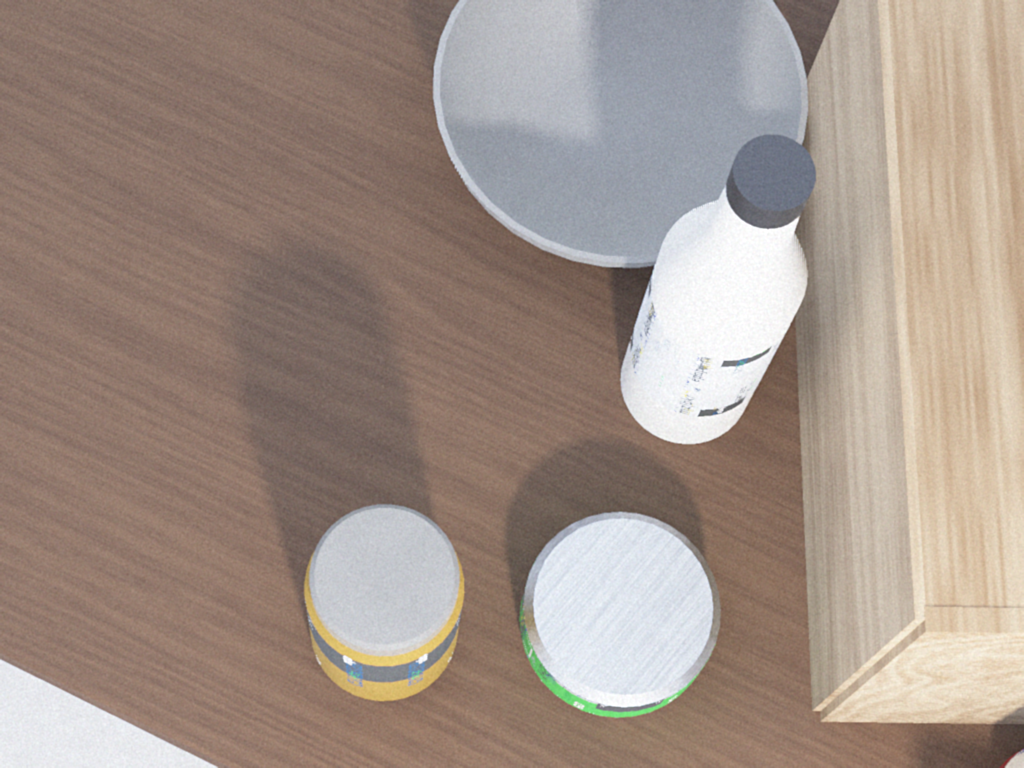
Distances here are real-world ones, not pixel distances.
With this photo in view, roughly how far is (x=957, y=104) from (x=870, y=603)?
7.73 inches

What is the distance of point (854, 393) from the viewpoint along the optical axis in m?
0.85

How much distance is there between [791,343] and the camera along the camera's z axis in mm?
973

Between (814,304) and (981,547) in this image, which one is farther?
(814,304)

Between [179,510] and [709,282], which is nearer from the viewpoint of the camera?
[709,282]

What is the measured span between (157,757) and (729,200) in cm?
95.3

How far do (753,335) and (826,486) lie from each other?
0.11 m

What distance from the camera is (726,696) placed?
0.92m

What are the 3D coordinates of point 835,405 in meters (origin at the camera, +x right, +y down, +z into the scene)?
(0.137, 0.009, 0.884)

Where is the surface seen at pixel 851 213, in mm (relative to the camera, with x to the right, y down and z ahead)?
(140, -70, 861)

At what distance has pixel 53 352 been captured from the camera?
3.118 feet

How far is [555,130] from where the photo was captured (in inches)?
39.25

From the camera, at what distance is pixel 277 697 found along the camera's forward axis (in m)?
0.91

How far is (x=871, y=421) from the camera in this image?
32.14 inches

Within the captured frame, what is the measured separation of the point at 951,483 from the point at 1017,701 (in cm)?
15.5

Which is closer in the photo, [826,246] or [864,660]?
[864,660]

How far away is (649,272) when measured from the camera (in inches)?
38.61
